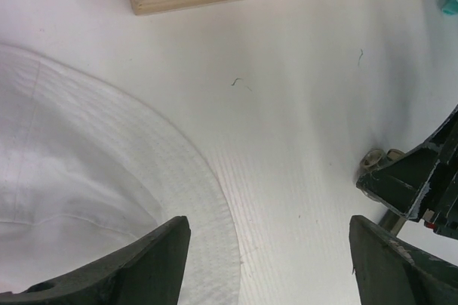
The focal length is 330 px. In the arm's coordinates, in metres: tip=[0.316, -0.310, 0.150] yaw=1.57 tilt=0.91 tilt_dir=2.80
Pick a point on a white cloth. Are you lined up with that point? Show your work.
White cloth: at (75, 170)
Where the gripper would land, going straight down: (205, 198)
Gap right in the image ≈ -0.087 m
Gap up in the image ≈ 0.025 m
Image right, in the arm's axes = (cos(yaw), sin(yaw)) = (cos(1.57), sin(1.57)) = (0.001, 1.000)
Image up, in the arm's axes = (-sin(yaw), cos(yaw)) = (-1.000, 0.001)
Move = gap right * image right + gap up * image up = -0.087 * (0.001, 1.000) + 0.025 * (-1.000, 0.001) = (-0.025, -0.087) m
New position = tip + move = (0.316, -0.310) + (-0.025, -0.087) = (0.291, -0.397) m
Length of the move = sqrt((-0.025)^2 + (-0.087)^2) = 0.091 m
Lined up (within 0.02 m)? 0.091 >= 0.02, so no
